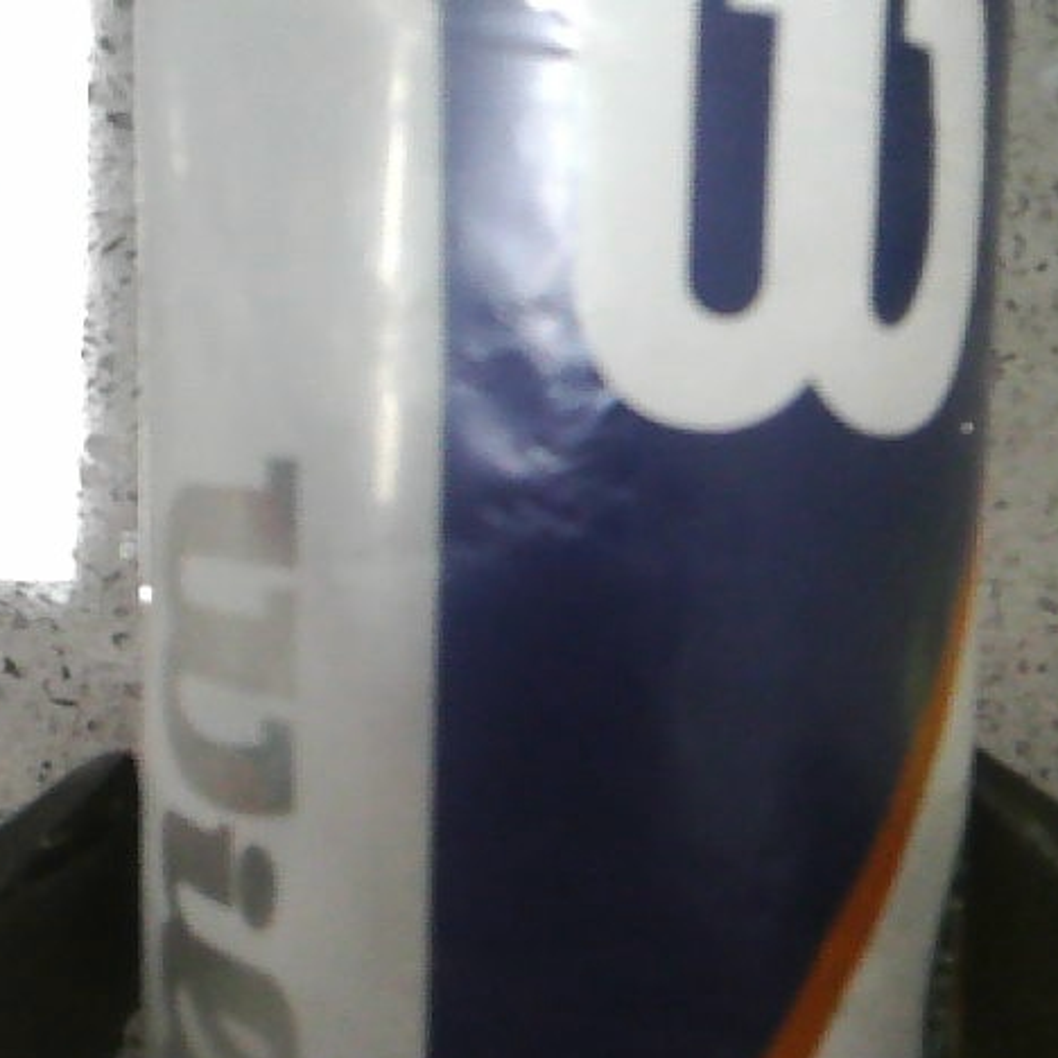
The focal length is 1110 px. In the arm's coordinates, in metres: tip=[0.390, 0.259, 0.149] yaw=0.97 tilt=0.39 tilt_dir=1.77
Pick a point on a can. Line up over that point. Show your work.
Can: at (564, 315)
Spot straight below the gripper: (527, 821)
Error right in the picture: about -0.011 m (measured parallel to the ground, though from here the point appears right of the landing spot)
Error up in the picture: about 0.047 m
Picture right, in the arm's axes = (cos(yaw), sin(yaw)) = (cos(0.97), sin(0.97)) = (0.565, 0.825)
Picture up, in the arm's axes = (-sin(yaw), cos(yaw)) = (-0.825, 0.565)
Move = error right * picture right + error up * picture up = -0.011 * (0.565, 0.825) + 0.047 * (-0.825, 0.565) = (-0.045, 0.017) m
New position = tip + move = (0.390, 0.259) + (-0.045, 0.017) = (0.345, 0.276) m
Distance to move = sqrt((-0.045)^2 + 0.017^2) = 0.048 m
Lined up before moving (within 0.02 m)? 0.048 >= 0.02, so no
